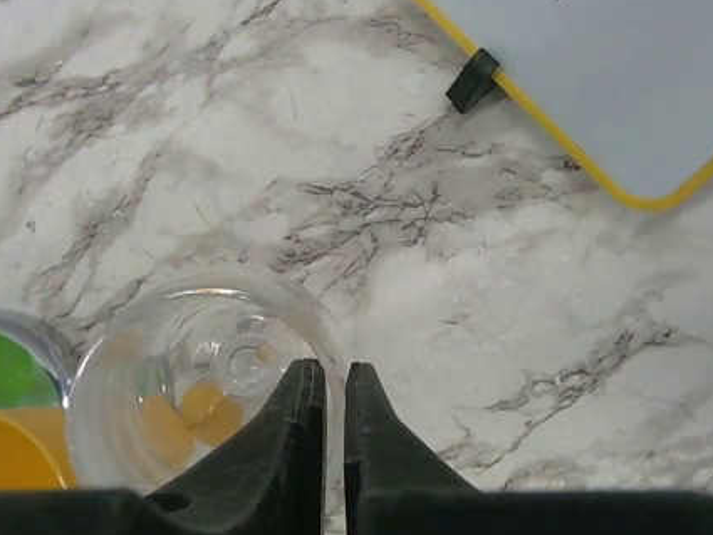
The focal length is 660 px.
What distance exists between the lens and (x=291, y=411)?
4.28 inches

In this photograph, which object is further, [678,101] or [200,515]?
[678,101]

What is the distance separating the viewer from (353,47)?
1.251 feet

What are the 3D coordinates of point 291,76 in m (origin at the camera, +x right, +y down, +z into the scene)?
(-0.038, -0.110, 0.385)

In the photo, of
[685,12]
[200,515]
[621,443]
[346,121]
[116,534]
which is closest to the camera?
[116,534]

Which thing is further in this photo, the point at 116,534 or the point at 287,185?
the point at 287,185

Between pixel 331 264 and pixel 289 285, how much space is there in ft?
0.09

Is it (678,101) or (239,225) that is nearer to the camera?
(678,101)

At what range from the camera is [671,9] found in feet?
0.87

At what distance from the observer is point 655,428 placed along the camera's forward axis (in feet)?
1.07

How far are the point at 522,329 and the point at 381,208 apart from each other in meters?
0.10

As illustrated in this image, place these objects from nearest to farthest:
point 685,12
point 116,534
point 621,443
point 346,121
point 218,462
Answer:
1. point 116,534
2. point 218,462
3. point 685,12
4. point 621,443
5. point 346,121

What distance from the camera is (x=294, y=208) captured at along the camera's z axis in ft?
1.23

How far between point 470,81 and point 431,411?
0.565 ft

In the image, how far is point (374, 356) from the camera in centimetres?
35.4

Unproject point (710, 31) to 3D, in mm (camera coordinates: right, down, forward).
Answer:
(139, -93, 259)

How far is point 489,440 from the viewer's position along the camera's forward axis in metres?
0.34

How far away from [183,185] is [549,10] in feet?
0.72

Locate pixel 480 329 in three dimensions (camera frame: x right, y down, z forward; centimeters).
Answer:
(6.6, 3.3, 34.7)

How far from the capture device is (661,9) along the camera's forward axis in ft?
0.88

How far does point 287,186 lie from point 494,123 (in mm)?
120

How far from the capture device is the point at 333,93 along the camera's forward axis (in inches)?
14.95
